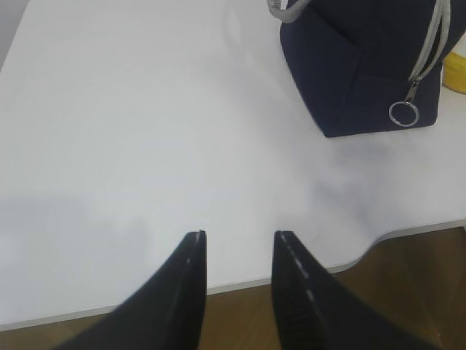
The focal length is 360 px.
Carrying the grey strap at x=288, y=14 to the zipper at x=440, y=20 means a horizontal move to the right in the frame.
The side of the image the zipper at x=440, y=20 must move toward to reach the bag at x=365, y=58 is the left.
